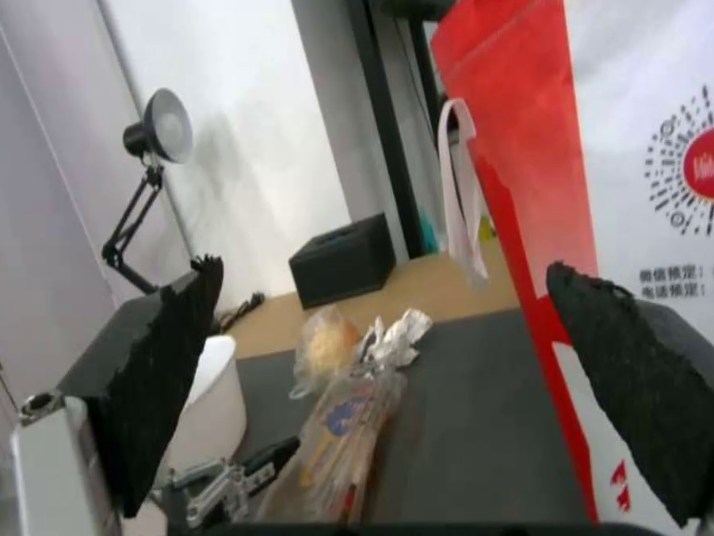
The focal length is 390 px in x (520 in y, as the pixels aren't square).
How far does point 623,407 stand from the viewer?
0.093 metres

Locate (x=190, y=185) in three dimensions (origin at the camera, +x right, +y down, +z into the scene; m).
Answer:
(-0.477, -0.178, 1.098)

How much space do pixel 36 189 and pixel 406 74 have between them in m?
1.195

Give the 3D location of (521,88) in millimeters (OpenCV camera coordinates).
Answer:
(84, -68, 196)

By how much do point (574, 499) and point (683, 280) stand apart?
8.01 inches

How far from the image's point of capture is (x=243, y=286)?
1.137 m

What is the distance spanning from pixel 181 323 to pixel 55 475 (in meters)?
0.042

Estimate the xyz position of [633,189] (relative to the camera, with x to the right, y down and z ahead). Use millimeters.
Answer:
(125, -26, 175)

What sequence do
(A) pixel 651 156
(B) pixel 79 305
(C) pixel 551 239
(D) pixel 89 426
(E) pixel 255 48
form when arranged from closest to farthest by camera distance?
(D) pixel 89 426, (A) pixel 651 156, (C) pixel 551 239, (E) pixel 255 48, (B) pixel 79 305

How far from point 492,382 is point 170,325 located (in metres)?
0.439

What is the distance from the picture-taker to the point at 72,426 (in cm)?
6.6

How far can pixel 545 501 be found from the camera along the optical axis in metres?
0.325

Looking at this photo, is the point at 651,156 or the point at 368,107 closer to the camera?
the point at 651,156

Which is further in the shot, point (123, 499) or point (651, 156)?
point (651, 156)

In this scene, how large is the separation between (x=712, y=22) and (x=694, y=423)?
133 millimetres

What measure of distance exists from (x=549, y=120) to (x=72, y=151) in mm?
1420

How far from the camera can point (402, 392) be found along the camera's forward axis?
0.518 m

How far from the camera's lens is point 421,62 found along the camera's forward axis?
1.387 meters

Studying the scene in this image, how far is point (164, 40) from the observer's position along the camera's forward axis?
0.980 meters

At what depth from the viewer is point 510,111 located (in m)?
0.205

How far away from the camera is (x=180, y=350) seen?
3.89 inches

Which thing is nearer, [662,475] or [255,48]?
[662,475]

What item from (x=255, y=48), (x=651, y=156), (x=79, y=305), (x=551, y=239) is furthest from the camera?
(x=79, y=305)
